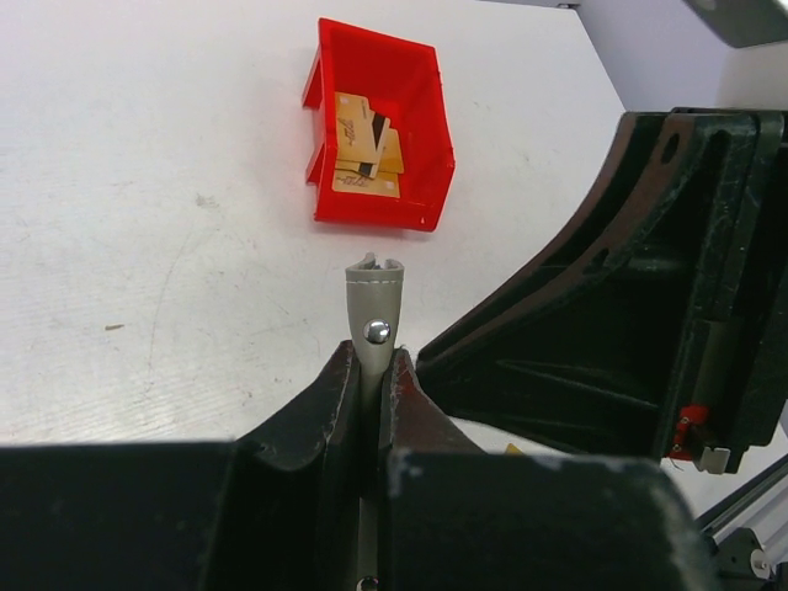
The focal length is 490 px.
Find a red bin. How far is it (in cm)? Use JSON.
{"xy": [392, 70], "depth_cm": 48.8}
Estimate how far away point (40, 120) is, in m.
0.39
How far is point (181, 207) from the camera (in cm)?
41.0
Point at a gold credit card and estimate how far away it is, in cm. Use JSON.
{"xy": [392, 163], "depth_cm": 50.5}
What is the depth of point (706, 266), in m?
0.12
